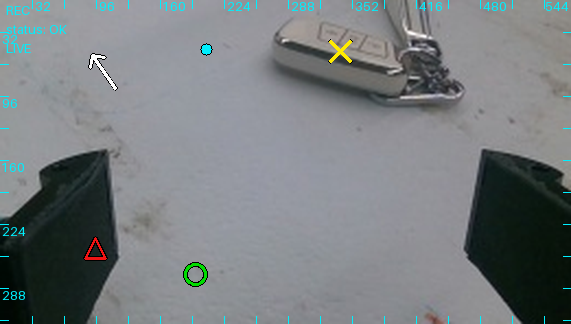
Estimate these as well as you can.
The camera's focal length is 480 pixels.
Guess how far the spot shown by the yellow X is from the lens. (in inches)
Approximately 8.9 in.
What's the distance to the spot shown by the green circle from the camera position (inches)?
Approximately 6.3 in.
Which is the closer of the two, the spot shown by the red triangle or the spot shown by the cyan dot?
The spot shown by the red triangle.
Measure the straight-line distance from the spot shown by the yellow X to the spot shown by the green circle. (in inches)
Approximately 4.9 in.
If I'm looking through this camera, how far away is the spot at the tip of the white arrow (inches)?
Approximately 9.5 in.
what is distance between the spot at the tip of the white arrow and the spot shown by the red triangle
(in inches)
Approximately 7.0 in.
